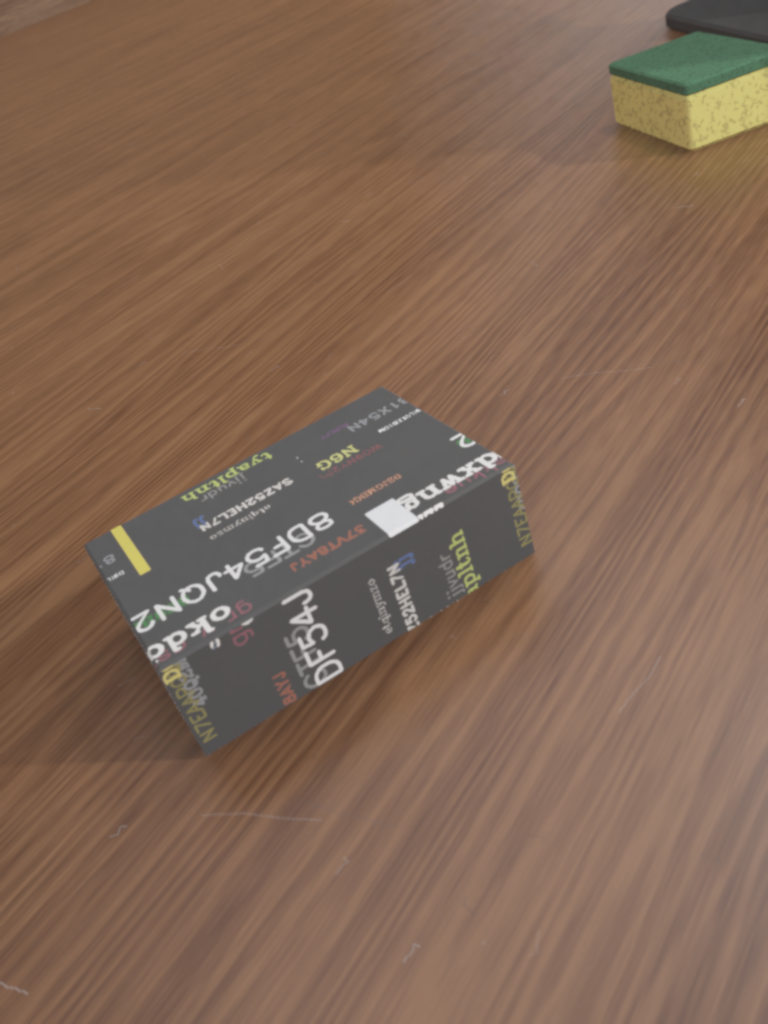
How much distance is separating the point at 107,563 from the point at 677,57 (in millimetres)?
419

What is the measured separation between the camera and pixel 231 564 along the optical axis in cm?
25.3

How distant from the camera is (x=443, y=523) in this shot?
25.2cm

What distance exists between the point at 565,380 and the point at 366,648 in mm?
139

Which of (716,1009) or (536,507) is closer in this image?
(716,1009)

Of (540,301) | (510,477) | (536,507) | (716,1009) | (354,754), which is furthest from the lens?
(540,301)

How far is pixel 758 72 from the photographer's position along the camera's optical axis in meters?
0.48

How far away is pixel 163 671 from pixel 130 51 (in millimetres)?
1499

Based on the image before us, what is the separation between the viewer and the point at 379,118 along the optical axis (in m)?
0.72

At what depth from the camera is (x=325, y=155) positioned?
681 millimetres

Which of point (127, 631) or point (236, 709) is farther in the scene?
point (127, 631)

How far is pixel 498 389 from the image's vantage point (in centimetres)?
35.2

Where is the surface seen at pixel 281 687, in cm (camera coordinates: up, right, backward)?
(-4.4, -2.6, -24.6)

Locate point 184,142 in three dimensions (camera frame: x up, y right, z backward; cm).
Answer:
(31.9, -17.2, -84.5)

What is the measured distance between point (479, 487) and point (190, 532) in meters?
0.08

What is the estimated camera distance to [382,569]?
9.75 inches

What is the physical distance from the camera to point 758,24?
610 millimetres
